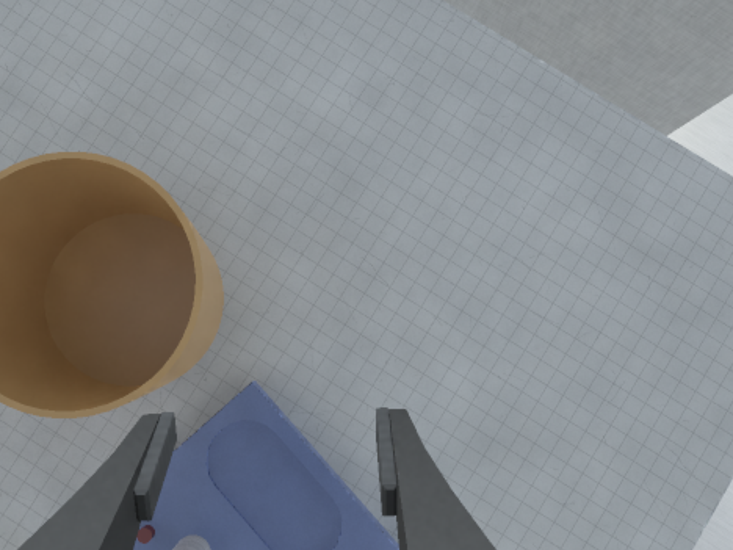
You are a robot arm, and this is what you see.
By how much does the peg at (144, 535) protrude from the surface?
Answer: approximately 7 millimetres
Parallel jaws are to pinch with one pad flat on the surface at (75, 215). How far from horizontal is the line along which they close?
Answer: approximately 3 deg
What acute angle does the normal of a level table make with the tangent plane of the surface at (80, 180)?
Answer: approximately 3 deg
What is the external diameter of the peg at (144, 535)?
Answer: approximately 6 millimetres
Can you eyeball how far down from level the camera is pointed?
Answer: approximately 85 deg
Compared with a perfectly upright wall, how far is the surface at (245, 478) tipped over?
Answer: approximately 90 deg
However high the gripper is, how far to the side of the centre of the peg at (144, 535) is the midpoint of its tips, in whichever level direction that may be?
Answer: approximately 100 millimetres
